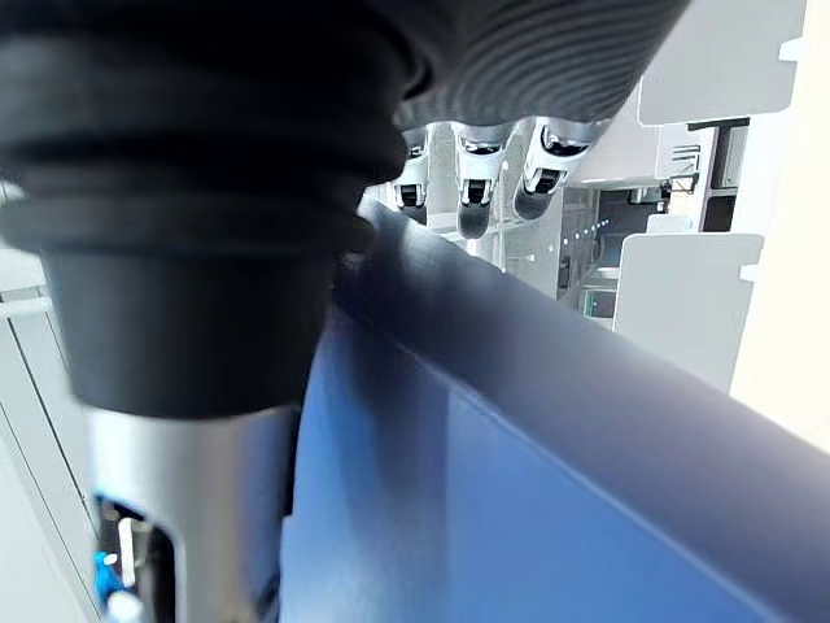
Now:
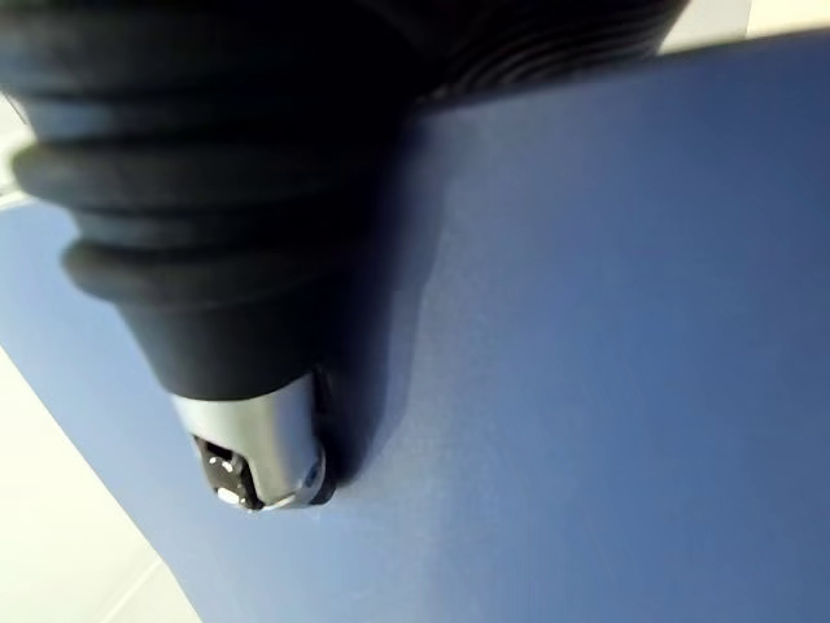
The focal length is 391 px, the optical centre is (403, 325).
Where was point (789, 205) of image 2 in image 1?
out of view
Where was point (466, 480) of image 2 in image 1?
out of view
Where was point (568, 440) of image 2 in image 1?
out of view
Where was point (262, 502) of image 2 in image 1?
on the gripper
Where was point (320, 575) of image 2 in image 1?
out of view
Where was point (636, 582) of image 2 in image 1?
out of view
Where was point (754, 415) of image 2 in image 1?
out of view
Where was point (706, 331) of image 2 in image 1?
out of view
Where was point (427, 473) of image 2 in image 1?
out of view
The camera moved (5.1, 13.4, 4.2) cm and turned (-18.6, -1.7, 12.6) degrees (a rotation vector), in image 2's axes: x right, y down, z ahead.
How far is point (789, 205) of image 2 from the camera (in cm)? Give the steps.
In image 1: out of view, so can't triangulate
Depth by eye ≈ 5.6 cm
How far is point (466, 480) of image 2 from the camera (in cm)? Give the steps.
In image 1: out of view, so can't triangulate
Depth by eye ≈ 10.2 cm
